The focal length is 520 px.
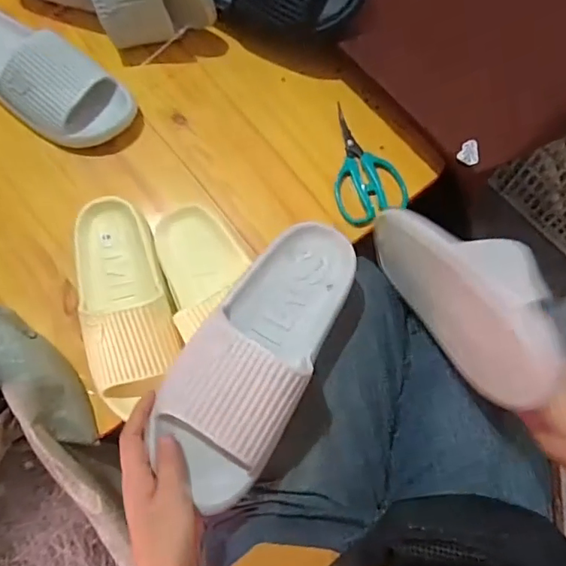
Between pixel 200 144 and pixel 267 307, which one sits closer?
pixel 267 307

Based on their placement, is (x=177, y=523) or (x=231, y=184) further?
(x=231, y=184)

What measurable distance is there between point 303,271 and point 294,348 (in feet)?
0.27

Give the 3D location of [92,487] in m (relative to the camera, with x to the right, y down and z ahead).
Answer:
(-0.211, 0.227, 0.556)

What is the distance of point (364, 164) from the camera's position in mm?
655

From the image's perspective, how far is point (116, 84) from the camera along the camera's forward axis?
66.2 cm

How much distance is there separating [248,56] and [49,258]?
360mm

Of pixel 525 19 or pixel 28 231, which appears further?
pixel 525 19

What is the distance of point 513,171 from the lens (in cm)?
113.0

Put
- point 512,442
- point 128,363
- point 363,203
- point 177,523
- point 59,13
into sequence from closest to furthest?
1. point 177,523
2. point 512,442
3. point 128,363
4. point 363,203
5. point 59,13

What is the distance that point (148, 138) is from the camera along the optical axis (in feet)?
2.20

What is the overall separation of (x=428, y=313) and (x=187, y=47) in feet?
1.52

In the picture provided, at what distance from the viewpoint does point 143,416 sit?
0.44m

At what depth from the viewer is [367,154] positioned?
659 mm

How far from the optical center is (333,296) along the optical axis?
49.8cm

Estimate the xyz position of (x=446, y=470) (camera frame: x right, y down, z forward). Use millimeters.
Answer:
(159, 183, 482)

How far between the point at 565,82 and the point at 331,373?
0.56 meters

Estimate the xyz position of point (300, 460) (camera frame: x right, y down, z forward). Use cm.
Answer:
(1.6, 16.7, 47.0)

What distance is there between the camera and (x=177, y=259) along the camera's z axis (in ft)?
1.95

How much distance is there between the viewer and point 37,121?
2.128 ft

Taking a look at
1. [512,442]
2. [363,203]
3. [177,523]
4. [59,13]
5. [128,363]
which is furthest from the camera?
[59,13]

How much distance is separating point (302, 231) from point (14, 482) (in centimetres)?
65.1

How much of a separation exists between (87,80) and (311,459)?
0.51 m
